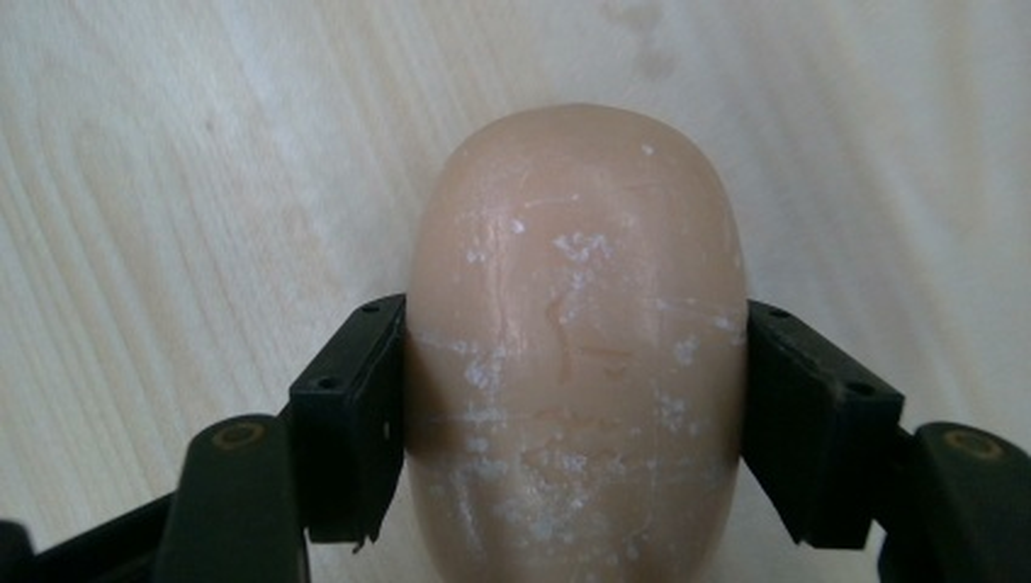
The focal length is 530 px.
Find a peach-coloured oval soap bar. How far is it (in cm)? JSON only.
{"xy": [575, 351], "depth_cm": 7.1}
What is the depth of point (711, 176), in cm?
8.2
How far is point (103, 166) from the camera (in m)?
0.11
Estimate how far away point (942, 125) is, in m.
0.12
